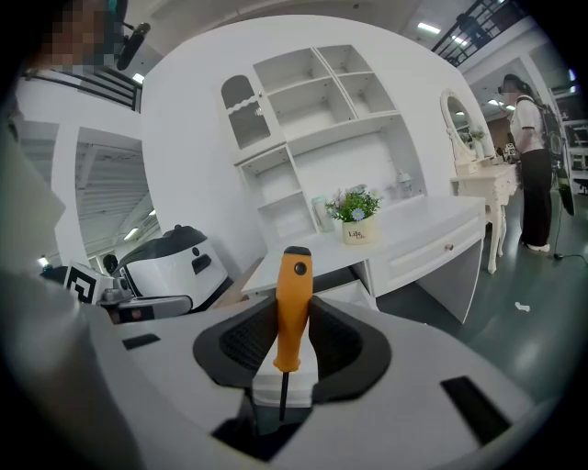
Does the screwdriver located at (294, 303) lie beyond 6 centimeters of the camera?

Yep.

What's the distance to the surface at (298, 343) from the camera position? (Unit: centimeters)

10.0 centimeters.

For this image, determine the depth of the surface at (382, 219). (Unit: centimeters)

I'd say 56.1 centimeters.

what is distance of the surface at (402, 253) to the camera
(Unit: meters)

0.348 meters, roughly.

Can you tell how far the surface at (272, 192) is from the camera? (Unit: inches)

36.1 inches or so.

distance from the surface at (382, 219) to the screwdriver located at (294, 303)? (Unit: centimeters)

Estimated: 61.5 centimeters.

